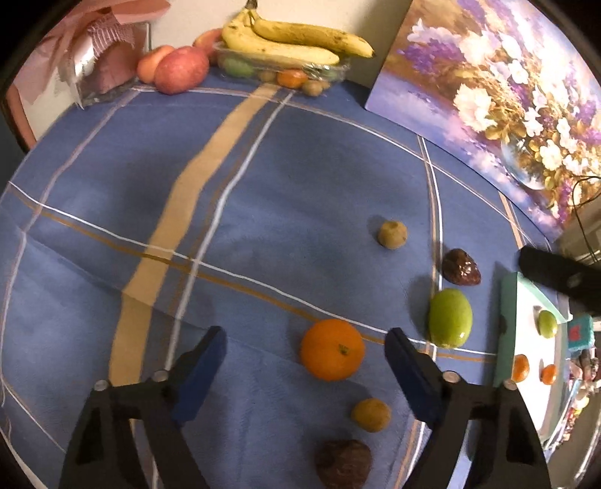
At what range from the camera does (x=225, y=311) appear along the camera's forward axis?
14.0cm

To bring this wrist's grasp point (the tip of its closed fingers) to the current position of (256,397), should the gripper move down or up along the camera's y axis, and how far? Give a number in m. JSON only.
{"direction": "down", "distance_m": 0.048}

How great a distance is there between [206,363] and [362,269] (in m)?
0.130

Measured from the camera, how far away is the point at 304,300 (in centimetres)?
15.4

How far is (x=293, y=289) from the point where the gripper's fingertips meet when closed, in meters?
0.032

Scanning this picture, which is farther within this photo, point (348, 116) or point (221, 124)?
point (348, 116)

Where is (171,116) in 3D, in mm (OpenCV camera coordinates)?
(-151, -168, 190)

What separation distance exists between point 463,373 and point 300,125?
303 mm

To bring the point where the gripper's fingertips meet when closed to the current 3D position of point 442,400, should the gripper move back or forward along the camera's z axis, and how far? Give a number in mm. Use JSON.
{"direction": "back", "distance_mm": 73}

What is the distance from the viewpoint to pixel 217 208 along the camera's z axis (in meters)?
0.162

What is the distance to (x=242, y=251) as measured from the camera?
156 millimetres

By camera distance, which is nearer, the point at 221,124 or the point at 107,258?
the point at 107,258

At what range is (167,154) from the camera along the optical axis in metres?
0.170

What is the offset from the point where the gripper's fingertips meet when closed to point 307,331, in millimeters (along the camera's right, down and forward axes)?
(2, 6, 5)

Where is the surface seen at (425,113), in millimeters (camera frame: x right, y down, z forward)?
(176, -219, 246)

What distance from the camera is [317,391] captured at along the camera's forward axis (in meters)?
0.135

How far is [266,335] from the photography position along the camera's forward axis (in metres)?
0.141

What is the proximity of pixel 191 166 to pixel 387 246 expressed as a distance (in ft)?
0.594

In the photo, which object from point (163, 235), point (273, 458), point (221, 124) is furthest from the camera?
point (221, 124)

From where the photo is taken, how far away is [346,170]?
205 millimetres

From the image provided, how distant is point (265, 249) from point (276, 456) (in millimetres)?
146

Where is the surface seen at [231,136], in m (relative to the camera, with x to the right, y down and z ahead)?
(-0.070, -0.124, 0.191)

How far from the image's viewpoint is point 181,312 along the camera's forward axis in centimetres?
13.2

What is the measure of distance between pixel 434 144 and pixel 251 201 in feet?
0.989

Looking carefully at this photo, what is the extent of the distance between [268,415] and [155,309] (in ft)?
0.330

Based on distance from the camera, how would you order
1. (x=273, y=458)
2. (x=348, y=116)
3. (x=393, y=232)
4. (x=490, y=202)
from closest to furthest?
(x=273, y=458) < (x=393, y=232) < (x=348, y=116) < (x=490, y=202)

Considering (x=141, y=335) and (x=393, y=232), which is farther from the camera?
(x=393, y=232)
